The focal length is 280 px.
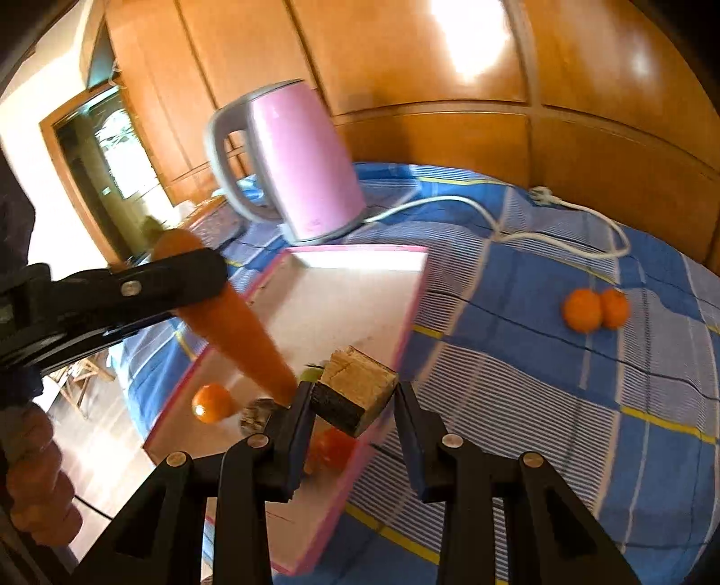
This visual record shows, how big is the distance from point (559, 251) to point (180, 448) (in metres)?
0.446

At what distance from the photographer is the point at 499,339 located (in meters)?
0.211

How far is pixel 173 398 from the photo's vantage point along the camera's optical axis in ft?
0.703

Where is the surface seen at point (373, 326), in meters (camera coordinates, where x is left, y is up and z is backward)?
(-0.018, -0.011, -0.250)

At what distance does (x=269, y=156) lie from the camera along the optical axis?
298 millimetres

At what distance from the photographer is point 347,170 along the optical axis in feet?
1.146

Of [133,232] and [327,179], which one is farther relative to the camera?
[133,232]

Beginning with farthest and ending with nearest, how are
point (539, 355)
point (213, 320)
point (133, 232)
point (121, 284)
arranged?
point (133, 232), point (539, 355), point (213, 320), point (121, 284)

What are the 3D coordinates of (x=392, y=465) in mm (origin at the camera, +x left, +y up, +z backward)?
(-25, -100, -162)

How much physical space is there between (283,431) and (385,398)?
4.2 centimetres

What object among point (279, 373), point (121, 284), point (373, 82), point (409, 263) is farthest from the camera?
point (373, 82)

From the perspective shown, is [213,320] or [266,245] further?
[266,245]

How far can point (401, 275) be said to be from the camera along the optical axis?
28.5cm

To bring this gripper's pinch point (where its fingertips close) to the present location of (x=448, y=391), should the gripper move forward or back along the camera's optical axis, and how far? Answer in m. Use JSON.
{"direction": "forward", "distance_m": 0.063}

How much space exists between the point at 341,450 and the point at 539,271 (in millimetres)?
251

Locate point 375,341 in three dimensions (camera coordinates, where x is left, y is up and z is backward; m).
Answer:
(-0.019, -0.024, -0.237)

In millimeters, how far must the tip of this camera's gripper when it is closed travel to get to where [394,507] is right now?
89

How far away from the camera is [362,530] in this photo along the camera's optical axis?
134 millimetres

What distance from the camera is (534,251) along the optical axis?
257 millimetres

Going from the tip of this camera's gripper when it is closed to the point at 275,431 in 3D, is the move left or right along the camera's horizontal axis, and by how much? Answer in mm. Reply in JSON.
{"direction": "left", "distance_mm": 27}

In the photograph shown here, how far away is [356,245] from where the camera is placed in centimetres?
30.3

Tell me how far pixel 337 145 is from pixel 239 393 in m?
0.324

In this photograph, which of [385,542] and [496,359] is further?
[496,359]

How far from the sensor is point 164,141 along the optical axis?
0.806 metres

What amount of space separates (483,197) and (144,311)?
17.04 inches

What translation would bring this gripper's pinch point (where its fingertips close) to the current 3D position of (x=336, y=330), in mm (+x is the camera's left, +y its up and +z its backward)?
(17, 20, -129)

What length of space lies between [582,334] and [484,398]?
11.8cm
